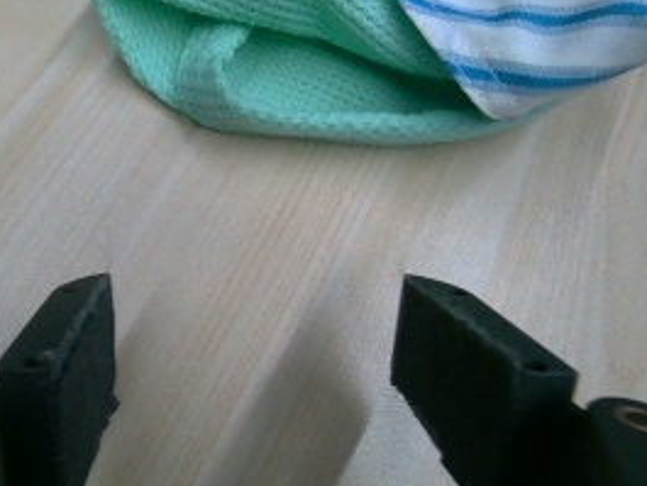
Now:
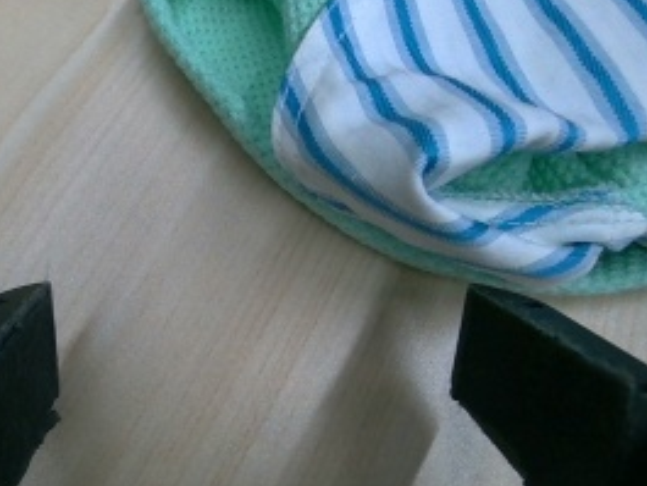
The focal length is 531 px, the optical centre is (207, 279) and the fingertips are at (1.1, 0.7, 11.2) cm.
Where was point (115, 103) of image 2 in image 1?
[76, 131]
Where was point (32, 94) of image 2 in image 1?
out of view
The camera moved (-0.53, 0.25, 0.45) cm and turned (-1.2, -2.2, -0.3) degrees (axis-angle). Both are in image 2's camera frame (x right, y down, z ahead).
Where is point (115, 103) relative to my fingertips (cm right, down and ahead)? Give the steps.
Match in image 1: (76, 131)
Lens distortion: small
With the camera's turn undone = (76, 131) rotated by (1.2, 2.2, 0.3) degrees = (98, 120)
Parallax in x = 98 − 115 = -17 px
Pixels from centre = 98 − 207 = -109 px
Depth = (focal length × move right − pixels from centre × move ahead) / parallax = (531 × (-0.53) − (-109) × 0.45) / (-17) = (-281.43 − (-49.05)) / (-17) = -232.38 / (-17) = 13.7 cm
Right of the camera = (x − centre x) × depth / focal length = (115 − 207) × 13.7 / 531 = -2.4 cm
Down from the camera = (y − centre y) × depth / focal length = (103 − 279) × 13.7 / 531 = -4.5 cm
Offset = (right, down, depth) − fingertips = (-2.4, -4.5, 13.7) − (1.1, 0.7, 11.2) = (-3.5, -5.2, 2.5) cm
Between the fingers? no
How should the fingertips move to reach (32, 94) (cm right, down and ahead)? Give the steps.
Match in image 1: out of view, so can't triangulate
Depth by eye ≈ 12.6 cm
Right of the camera = (x − centre x) × depth / focal length = (32 − 207) × 12.6 / 531 = -4.2 cm
Down from the camera = (y − centre y) × depth / focal length = (94 − 279) × 12.6 / 531 = -4.4 cm
Offset = (right, down, depth) − fingertips = (-4.2, -4.4, 12.6) − (1.1, 0.7, 11.2) = (-5.3, -5.1, 1.4) cm
Between the fingers? no
